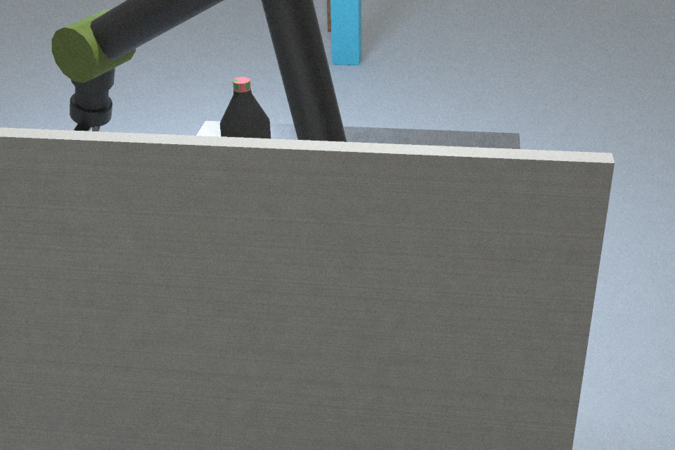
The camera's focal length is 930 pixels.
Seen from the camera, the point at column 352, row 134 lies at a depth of 211 cm.
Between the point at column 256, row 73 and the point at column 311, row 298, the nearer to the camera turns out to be the point at column 311, row 298.
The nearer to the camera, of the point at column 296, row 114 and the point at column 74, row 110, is the point at column 296, row 114.
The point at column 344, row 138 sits 140 cm from the camera.
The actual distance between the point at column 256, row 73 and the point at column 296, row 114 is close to 296 cm.
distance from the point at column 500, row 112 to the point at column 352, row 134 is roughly 185 cm
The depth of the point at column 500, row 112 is 383 cm.
